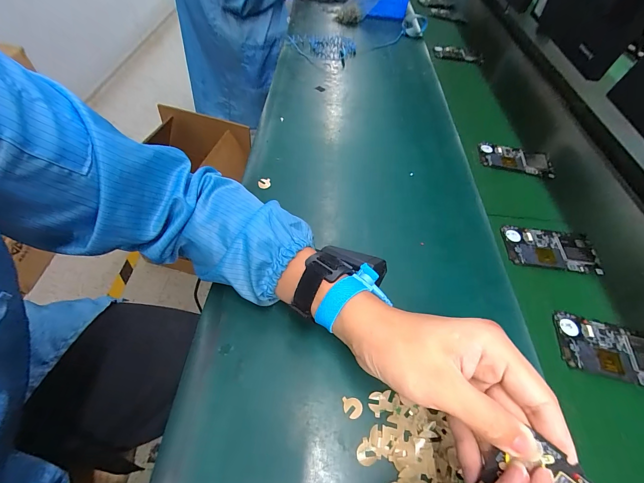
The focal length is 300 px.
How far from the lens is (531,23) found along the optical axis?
3.048 feet

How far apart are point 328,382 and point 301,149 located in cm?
36.0

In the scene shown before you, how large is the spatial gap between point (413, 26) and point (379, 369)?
2.859 feet

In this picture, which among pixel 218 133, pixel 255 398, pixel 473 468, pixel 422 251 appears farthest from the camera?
pixel 218 133

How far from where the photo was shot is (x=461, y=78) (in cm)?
82.0

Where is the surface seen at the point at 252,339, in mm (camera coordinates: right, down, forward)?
(-73, 102, 310)

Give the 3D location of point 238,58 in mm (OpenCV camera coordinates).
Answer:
(-291, -636, 1032)

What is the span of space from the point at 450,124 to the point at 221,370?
1.713ft

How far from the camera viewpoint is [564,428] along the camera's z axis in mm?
176

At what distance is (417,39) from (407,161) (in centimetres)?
48.2

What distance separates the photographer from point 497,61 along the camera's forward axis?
108.6cm

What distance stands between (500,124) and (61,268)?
5.362ft

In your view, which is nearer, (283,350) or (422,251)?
(283,350)

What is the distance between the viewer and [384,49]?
73.2 centimetres

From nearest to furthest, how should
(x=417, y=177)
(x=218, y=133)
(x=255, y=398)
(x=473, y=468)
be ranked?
1. (x=473, y=468)
2. (x=255, y=398)
3. (x=417, y=177)
4. (x=218, y=133)

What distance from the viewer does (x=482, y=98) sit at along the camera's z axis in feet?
3.010

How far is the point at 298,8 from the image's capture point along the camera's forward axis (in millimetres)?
850

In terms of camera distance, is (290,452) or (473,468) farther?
(290,452)

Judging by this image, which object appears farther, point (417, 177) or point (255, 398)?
point (417, 177)

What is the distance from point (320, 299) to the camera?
260 mm

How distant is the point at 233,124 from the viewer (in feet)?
3.007

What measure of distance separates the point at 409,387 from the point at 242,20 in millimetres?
1106

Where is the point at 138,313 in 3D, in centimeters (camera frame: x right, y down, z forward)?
(-30.4, 11.9, 49.2)
